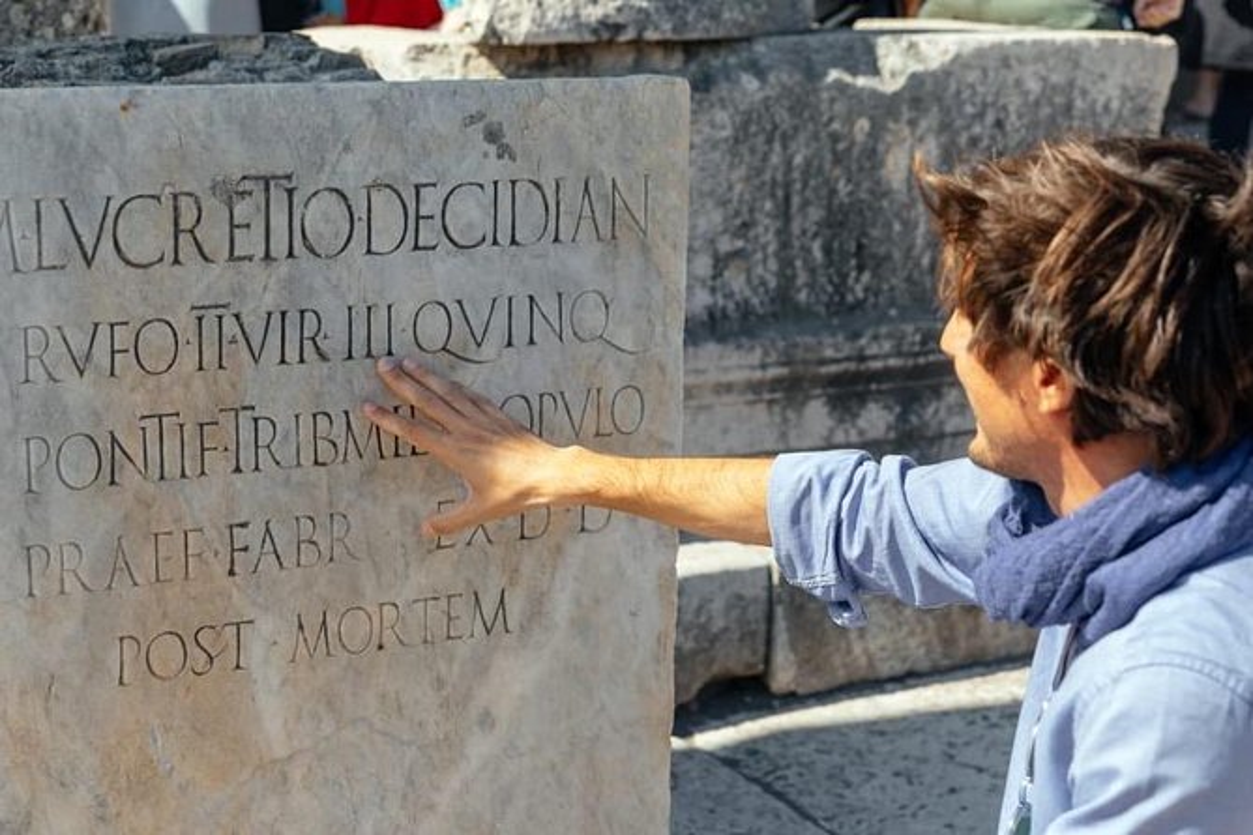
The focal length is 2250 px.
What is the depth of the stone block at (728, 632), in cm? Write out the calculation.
Opposite edges: (692, 541), (688, 702)
Actual size ≈ 29.9 cm
Size in pixels = √((692 - 688)² + (702 - 541)²) = 161 px
Distance = focal length · actual size / size in pixels = 2250 · 29.9 / 161 = 417.9 cm
